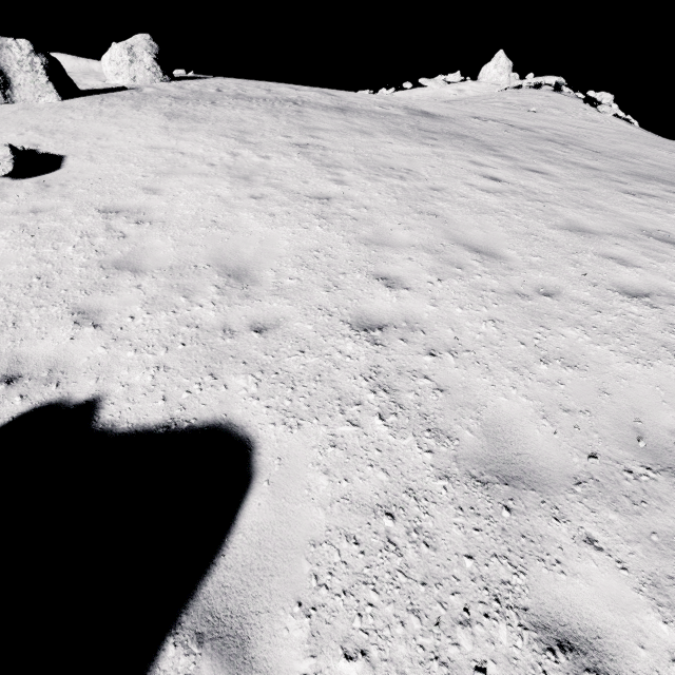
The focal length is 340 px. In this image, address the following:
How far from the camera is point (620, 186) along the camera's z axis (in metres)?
9.35

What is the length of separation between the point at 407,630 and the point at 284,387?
2.23 metres

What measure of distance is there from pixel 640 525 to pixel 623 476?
1.37 feet

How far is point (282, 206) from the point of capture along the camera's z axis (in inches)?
274

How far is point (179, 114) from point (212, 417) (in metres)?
13.9

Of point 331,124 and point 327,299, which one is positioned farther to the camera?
point 331,124

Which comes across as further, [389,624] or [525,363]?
[525,363]

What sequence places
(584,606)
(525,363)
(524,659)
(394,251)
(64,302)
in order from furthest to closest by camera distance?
(394,251)
(64,302)
(525,363)
(584,606)
(524,659)

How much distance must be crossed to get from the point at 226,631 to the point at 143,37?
1023 inches

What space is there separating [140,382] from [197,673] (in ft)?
8.40

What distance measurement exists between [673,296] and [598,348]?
2.17m

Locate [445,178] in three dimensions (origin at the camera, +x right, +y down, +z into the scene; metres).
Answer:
(2.76, -4.05, 8.60)

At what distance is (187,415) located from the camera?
11.0 ft

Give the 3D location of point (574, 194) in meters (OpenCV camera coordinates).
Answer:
(5.89, -3.56, 8.40)

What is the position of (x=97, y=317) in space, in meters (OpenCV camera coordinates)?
(-3.11, -0.25, 4.38)

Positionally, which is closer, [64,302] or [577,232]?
[64,302]

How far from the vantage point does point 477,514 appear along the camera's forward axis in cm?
274

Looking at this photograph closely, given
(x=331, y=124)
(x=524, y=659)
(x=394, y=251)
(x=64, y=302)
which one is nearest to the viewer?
(x=524, y=659)

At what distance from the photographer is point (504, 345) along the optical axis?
4.15 meters

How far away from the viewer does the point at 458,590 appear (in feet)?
7.79

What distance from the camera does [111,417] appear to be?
333cm

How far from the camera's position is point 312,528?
8.66 feet

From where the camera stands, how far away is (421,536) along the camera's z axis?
2.62m
